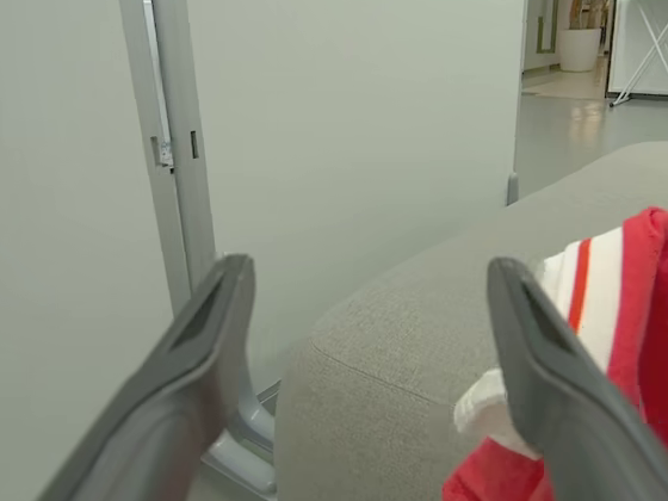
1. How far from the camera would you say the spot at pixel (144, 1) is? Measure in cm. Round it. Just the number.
64
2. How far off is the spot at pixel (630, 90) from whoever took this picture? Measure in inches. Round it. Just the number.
136
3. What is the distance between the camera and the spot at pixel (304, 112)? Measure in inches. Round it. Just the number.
33
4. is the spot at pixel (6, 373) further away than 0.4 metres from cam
Yes.
